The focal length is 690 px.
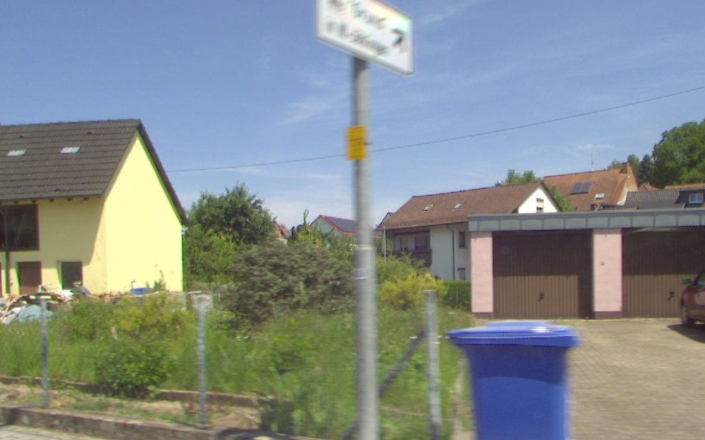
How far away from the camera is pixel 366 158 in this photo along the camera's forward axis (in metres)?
4.39

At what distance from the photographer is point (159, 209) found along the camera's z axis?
27.7 m

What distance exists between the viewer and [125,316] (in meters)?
11.1

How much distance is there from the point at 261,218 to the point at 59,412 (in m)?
61.3

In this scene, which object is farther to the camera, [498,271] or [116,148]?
[116,148]

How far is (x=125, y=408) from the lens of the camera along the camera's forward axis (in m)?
6.80

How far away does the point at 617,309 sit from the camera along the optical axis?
16496 millimetres

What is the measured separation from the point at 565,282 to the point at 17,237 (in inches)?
736

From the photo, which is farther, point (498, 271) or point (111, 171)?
point (111, 171)

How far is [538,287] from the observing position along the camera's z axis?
17205mm

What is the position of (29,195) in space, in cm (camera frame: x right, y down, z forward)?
(-1081, -72, 2396)

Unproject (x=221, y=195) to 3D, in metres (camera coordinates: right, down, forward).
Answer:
(-12.93, -2.20, 69.84)

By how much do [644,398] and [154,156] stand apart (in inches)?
916

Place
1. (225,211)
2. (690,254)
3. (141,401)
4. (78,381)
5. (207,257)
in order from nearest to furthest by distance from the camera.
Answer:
(141,401)
(78,381)
(690,254)
(207,257)
(225,211)

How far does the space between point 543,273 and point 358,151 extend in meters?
13.7

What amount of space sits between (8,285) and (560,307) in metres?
18.7

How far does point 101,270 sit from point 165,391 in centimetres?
1710

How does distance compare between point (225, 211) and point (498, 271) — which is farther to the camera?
point (225, 211)

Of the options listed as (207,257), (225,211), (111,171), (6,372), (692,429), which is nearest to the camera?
(692,429)

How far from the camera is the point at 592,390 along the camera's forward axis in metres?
7.57

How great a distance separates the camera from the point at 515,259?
683 inches

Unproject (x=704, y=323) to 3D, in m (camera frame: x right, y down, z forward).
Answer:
(6.76, 1.89, 12.88)

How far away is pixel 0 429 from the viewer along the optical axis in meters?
6.52
